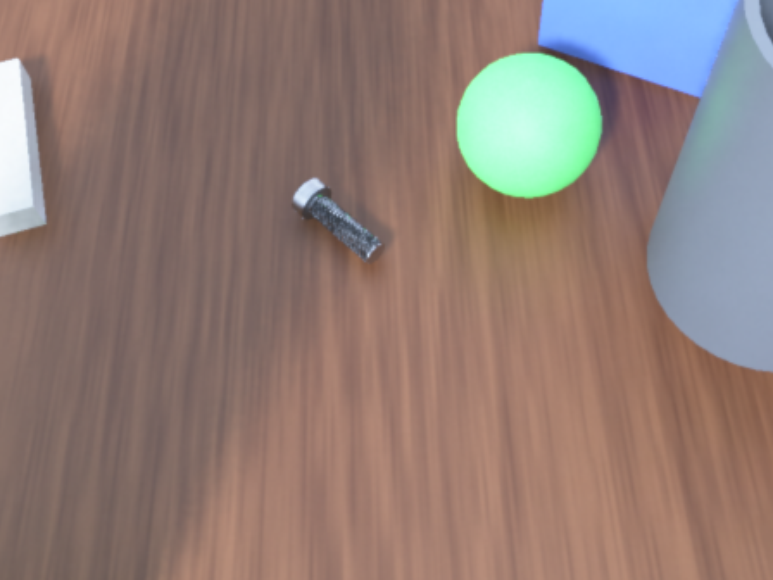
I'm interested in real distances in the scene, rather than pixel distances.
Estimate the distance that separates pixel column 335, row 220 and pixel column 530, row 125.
around 6.6 centimeters
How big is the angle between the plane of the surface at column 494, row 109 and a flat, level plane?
around 38°
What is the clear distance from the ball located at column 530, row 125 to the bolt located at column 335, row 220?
around 3.5 centimeters
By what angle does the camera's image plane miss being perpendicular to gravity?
around 27°
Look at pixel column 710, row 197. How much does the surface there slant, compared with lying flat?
around 90°
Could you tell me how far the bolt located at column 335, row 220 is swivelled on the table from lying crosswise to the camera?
around 45°
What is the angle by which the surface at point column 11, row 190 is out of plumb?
around 90°
